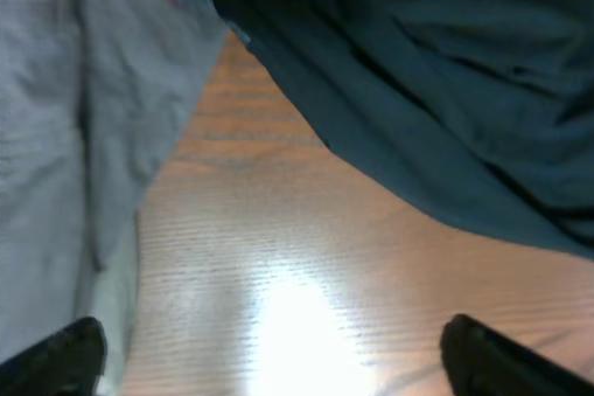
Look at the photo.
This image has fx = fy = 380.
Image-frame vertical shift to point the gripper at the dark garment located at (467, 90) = Up
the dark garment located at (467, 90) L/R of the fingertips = Right
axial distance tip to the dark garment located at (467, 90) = 204mm
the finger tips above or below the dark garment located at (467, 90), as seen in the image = Below
